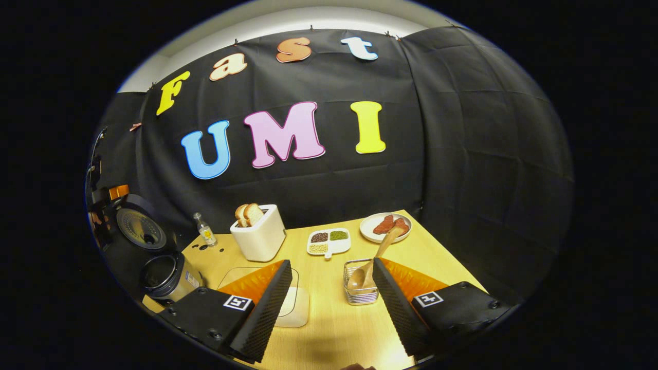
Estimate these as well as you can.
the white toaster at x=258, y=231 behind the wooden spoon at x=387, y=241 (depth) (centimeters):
16.9
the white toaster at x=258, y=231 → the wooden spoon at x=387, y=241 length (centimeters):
38.3
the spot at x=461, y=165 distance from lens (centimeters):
68.9
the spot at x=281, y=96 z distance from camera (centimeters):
66.0
